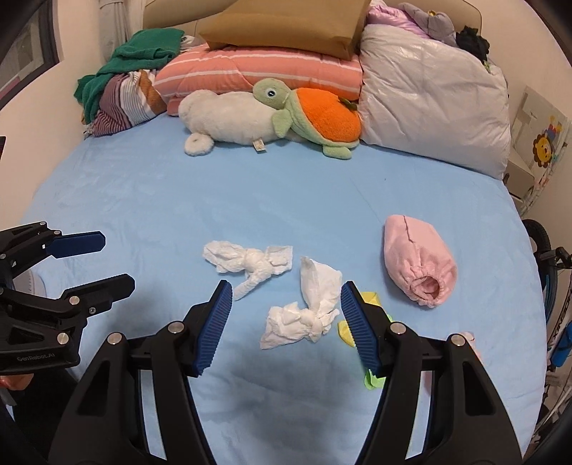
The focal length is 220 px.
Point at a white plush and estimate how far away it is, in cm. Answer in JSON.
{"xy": [228, 122], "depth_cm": 40.3}
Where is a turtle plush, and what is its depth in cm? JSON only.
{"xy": [314, 118], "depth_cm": 38.5}
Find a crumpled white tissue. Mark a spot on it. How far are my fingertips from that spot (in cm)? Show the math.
Where the fingertips would meet: at (287, 290), depth ≈ 12.9 cm
Crumpled white tissue: at (250, 263), depth ≈ 25.4 cm
Forward = object depth - fingertip depth = 25.4 - 12.9 = 12.5 cm
Right of the fingertips ≈ -4.3 cm
Down from the fingertips ≈ 0.3 cm
Distance = √(forward² + right² + down²) = √(12.5² + (-4.3)² + 0.3²) = 13.2 cm
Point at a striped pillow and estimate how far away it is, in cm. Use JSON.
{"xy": [257, 73], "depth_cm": 42.3}
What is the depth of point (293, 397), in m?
0.186
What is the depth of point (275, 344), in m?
0.217
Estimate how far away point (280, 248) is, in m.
0.284
